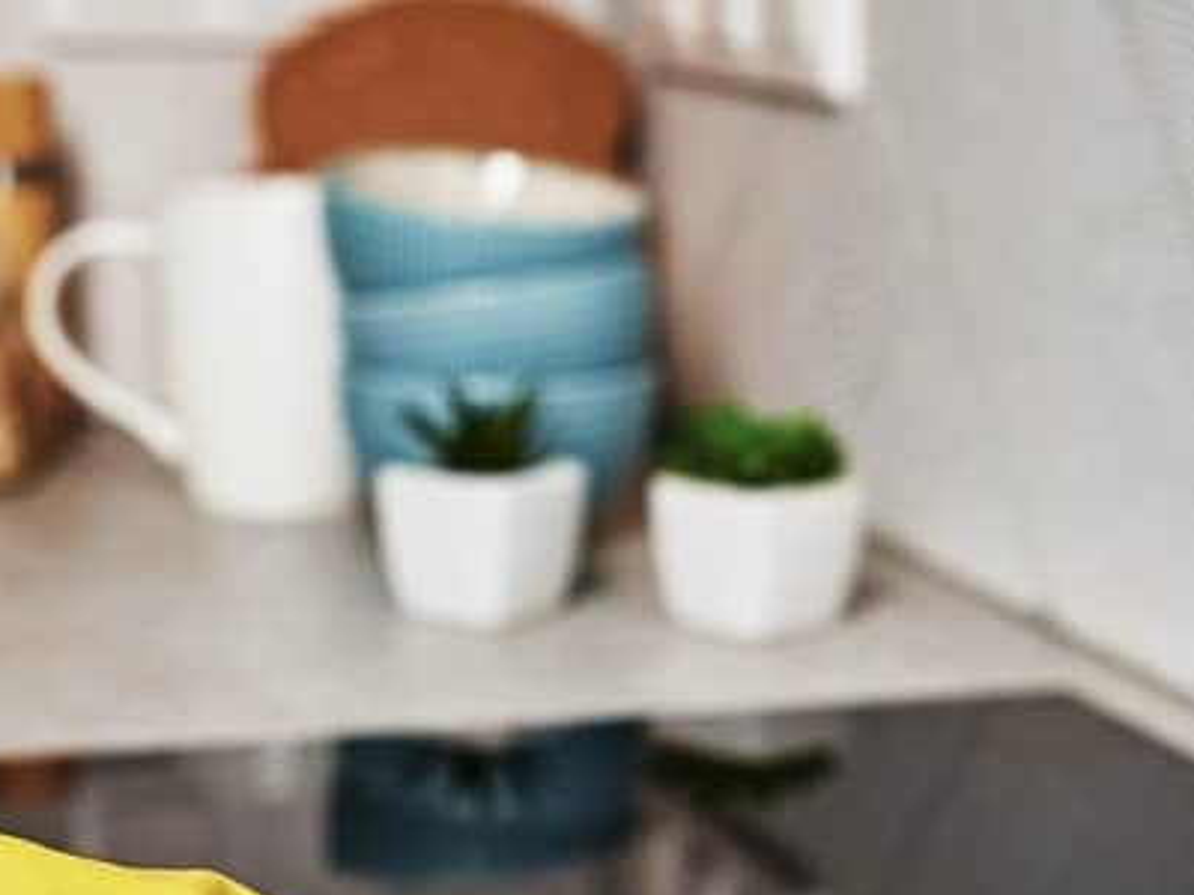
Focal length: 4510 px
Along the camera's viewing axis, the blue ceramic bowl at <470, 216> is 177 cm out.
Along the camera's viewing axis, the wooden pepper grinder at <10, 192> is 198 cm out.
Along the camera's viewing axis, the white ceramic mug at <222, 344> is 188 cm out.
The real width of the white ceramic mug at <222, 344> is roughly 11 cm.
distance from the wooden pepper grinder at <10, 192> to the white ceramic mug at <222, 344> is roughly 16 cm
